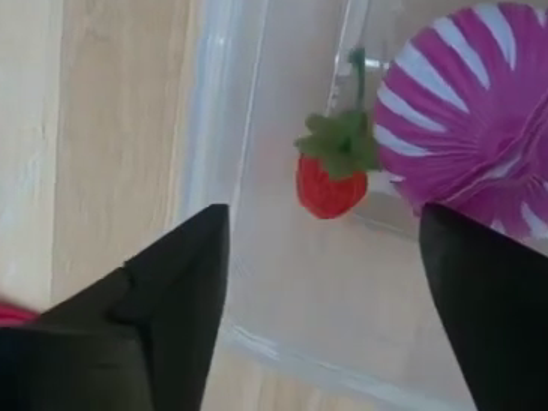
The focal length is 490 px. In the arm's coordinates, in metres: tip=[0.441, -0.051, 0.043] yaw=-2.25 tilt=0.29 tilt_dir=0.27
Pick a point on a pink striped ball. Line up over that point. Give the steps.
Pink striped ball: at (499, 119)
Where the gripper would land: (349, 186)
Error right in the image ≈ 0.034 m
Error up in the image ≈ 0.026 m
Image right, in the arm's axes = (cos(yaw), sin(yaw)) = (cos(-2.25), sin(-2.25)) = (-0.628, -0.778)
Image up, in the arm's axes = (-sin(yaw), cos(yaw)) = (0.778, -0.628)
Move = error right × image right + error up × image up = 0.034 × (-0.628, -0.778) + 0.026 × (0.778, -0.628) = (-0.001, -0.043) m
Goal = tip + move = (0.441, -0.051) + (-0.001, -0.043) = (0.440, -0.094) m
Distance to move = √((-0.001)² + (-0.043)²) = 0.043 m
Already lined up (within 0.02 m)? 0.043 ≥ 0.02, so no
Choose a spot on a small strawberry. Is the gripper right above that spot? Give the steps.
Small strawberry: at (329, 179)
Where the gripper would land: (349, 186)
Error right in the image ≈ -0.005 m
Error up in the image ≈ 0.002 m
Image right, in the arm's axes = (cos(yaw), sin(yaw)) = (cos(-2.25), sin(-2.25)) = (-0.628, -0.778)
Image up, in the arm's axes = (-sin(yaw), cos(yaw)) = (0.778, -0.628)
Move = error right × image right + error up × image up = -0.005 × (-0.628, -0.778) + 0.002 × (0.778, -0.628) = (0.005, 0.003) m
Goal = tip + move = (0.441, -0.051) + (0.005, 0.003) = (0.446, -0.048) m
Distance to move = √(0.005² + 0.003²) = 0.006 m
Lined up (within 0.02 m)? 0.006 < 0.02, so yes
